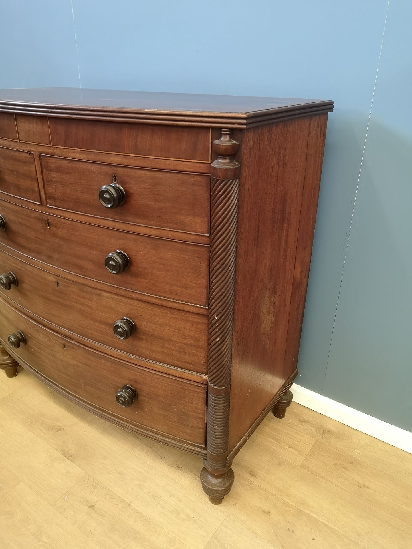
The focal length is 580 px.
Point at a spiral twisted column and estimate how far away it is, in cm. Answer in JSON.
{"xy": [219, 313], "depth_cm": 145.4}
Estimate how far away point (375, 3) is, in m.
1.57
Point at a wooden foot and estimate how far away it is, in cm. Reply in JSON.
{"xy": [216, 485], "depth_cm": 171.4}
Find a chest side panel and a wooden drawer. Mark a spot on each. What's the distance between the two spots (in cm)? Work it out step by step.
Chest side panel: pixel (270, 262), depth ≈ 160.6 cm
Wooden drawer: pixel (139, 189), depth ≈ 143.6 cm
Gap across the image ≈ 38.7 cm
Depth gap = 160.6 − 143.6 = 17.0 cm
Total distance = √(gap across the image² + depth gap²) = √(38.7² + 17.0²) = 42.3 cm
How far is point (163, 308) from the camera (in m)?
1.55
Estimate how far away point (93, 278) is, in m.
1.64
